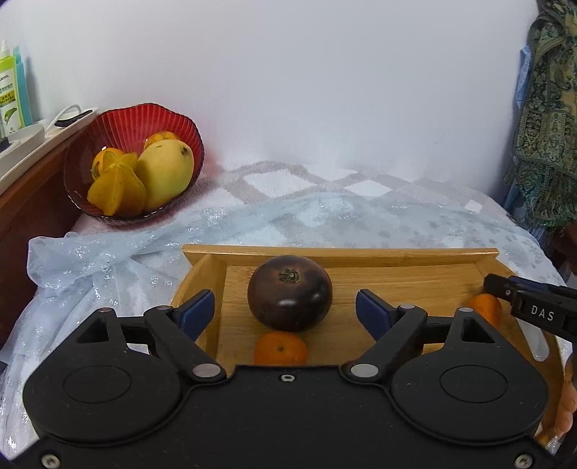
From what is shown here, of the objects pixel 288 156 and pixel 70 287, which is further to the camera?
pixel 288 156

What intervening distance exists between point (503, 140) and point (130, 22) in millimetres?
859

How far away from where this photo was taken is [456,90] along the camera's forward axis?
0.426 m

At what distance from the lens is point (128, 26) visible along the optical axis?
0.314 meters

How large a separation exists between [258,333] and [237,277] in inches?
2.42

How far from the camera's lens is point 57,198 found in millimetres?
286

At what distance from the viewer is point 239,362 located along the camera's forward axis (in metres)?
0.183

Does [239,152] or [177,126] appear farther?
[239,152]

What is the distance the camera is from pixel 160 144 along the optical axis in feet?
0.990

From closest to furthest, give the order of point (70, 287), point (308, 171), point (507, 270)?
point (70, 287) < point (507, 270) < point (308, 171)

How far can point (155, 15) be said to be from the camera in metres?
0.313

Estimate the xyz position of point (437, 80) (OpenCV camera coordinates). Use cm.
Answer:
(29.9, -29.3, 41.6)

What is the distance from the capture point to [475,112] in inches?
17.84

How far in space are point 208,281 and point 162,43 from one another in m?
0.418

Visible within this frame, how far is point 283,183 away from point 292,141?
4.53 inches

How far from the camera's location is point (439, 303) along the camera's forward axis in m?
0.235

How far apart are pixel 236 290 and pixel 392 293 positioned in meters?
0.148

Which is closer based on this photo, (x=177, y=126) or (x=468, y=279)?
(x=468, y=279)

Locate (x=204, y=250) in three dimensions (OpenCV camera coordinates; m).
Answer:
(-0.079, 0.021, 0.246)

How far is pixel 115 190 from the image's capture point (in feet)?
0.862

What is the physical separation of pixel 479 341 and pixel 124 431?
0.354ft

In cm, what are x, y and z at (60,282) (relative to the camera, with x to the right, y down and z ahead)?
(-24.8, 6.0, 21.1)

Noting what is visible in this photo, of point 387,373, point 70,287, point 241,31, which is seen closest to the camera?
point 387,373
